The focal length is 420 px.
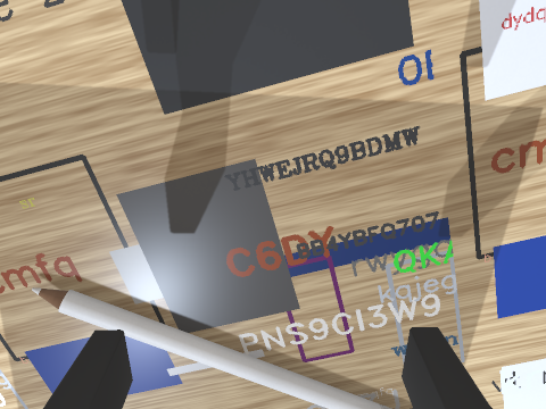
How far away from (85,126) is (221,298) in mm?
70

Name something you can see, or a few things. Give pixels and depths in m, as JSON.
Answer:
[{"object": "pen", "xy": [201, 350], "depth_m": 0.146}]

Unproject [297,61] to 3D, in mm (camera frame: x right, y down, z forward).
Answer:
(7, -38, 113)

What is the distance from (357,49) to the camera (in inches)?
4.39

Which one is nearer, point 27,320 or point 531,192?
point 531,192

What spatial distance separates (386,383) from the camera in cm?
16.1

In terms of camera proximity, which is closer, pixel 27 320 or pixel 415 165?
pixel 415 165

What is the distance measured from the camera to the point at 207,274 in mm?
141

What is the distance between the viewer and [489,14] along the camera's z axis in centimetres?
10.8

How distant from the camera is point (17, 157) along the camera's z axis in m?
0.124

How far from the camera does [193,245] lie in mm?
136

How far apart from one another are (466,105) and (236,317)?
0.101m

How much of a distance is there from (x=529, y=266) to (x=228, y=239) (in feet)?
0.330

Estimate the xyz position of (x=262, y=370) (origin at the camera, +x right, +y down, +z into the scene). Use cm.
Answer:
(-0.4, 6.0, 15.0)

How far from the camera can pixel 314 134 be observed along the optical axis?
121 mm

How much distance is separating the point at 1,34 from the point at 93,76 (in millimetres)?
25

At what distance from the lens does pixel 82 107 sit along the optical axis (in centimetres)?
11.8
